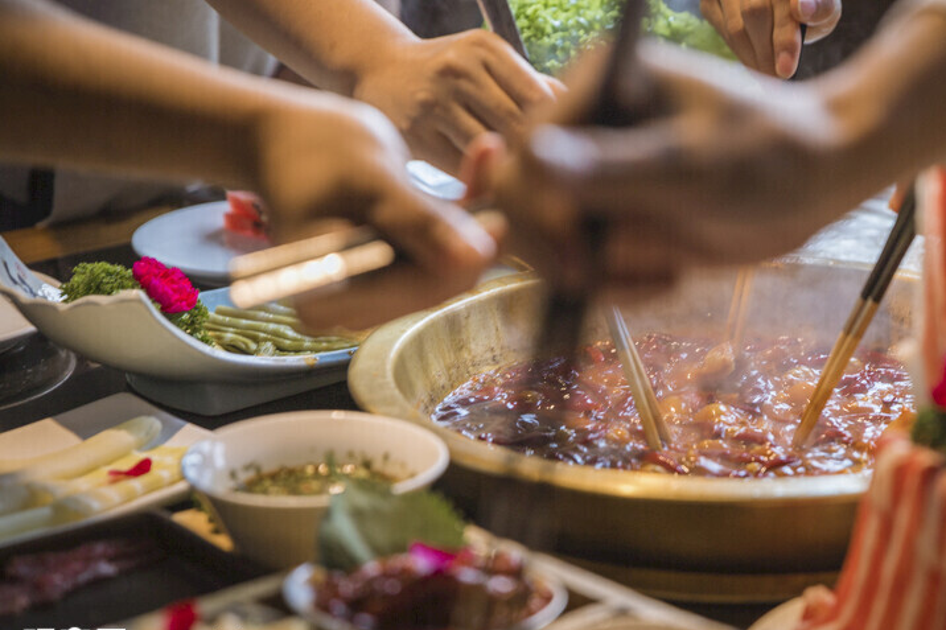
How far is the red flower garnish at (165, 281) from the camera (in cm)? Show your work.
Edges: (140, 257), (189, 310)
Real span: about 3.5 cm
Span in pixels = sqrt((189 - 140)^2 + (310 - 257)^2) = 72 px
Focal length: about 2740 px
Distance = focal length * real span / span in pixels = 2740 * 3.5 / 72 = 133.2 cm
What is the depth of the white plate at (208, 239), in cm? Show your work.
Edges: (152, 218), (225, 286)
Real span: about 6.7 cm
Span in pixels = sqrt((225 - 152)^2 + (286 - 218)^2) = 100 px
Distance = focal length * real span / span in pixels = 2740 * 6.7 / 100 = 183.6 cm
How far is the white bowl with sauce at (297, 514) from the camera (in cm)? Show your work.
Edges: (181, 462), (448, 462)
Real span: about 10.5 cm
Span in pixels = 448 - 181 = 267 px
Distance = focal length * real span / span in pixels = 2740 * 10.5 / 267 = 107.8 cm
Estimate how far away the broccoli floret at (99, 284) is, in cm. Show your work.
Edges: (60, 286), (133, 274)
Real span: about 3.6 cm
Span in pixels = sqrt((133 - 60)^2 + (286 - 274)^2) = 74 px
Distance = focal length * real span / span in pixels = 2740 * 3.6 / 74 = 133.3 cm
